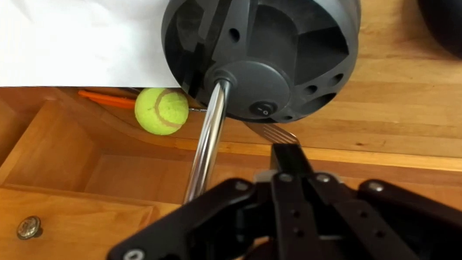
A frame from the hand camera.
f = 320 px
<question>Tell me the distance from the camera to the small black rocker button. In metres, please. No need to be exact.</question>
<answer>0.26</answer>
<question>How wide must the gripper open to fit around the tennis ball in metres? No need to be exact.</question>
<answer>0.06</answer>
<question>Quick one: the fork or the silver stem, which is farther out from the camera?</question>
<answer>fork</answer>
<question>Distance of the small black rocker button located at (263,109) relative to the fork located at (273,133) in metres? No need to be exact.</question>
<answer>0.15</answer>
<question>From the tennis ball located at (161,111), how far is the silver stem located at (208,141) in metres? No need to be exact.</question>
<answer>0.17</answer>
